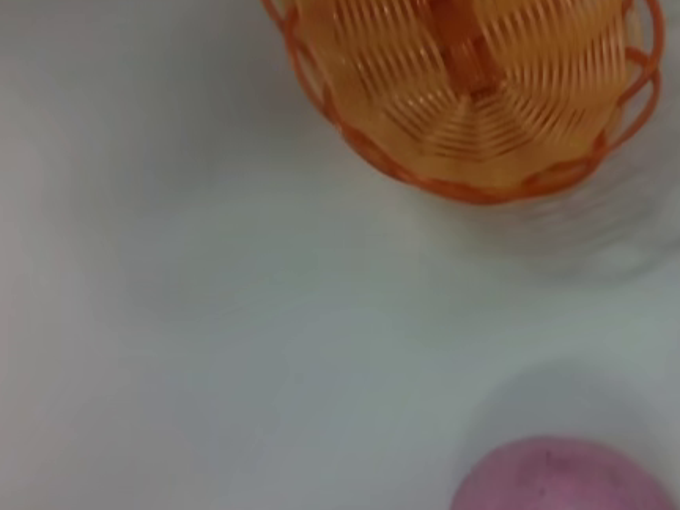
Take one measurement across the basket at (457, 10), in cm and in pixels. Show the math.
Real size: about 13.5 cm
Opposite edges: (284, 36), (663, 36)
Size in the image = 663 - 284 = 379 px
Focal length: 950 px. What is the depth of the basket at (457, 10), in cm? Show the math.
Distance from the camera = focal length * real size / size in the image = 950 * 13.5 / 379 = 33.8 cm
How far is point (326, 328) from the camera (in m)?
0.316
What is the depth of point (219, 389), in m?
0.309
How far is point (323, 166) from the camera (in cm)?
33.5
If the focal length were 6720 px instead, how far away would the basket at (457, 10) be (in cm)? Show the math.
Distance from the camera = focal length * real size / size in the image = 6720 * 13.5 / 379 = 239.4 cm
